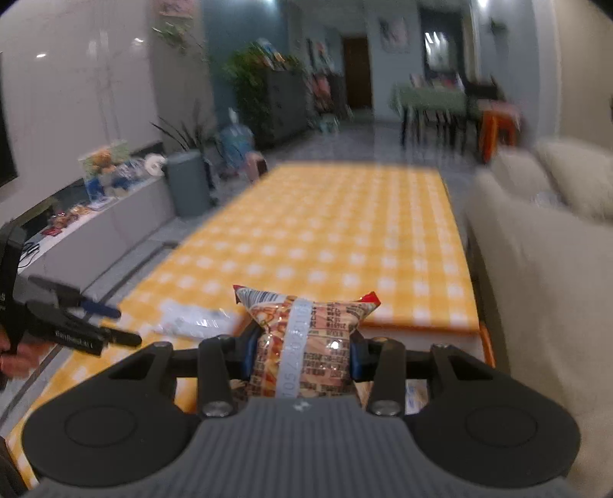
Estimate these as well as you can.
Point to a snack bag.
(307, 337)
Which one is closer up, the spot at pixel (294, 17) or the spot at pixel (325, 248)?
spot at pixel (325, 248)
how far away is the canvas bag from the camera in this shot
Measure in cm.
canvas bag not found
